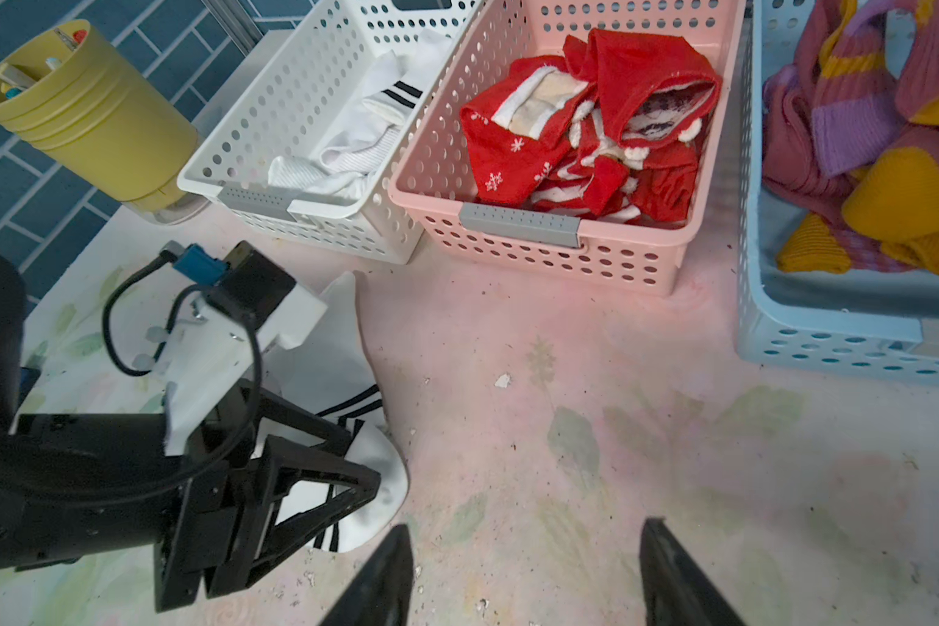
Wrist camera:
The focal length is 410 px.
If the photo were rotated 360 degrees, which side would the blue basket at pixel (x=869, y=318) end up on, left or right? right
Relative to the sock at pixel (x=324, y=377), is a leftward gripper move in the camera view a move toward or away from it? toward
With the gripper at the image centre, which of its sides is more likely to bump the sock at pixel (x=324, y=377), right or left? left
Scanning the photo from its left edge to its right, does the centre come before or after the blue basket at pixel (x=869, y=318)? before
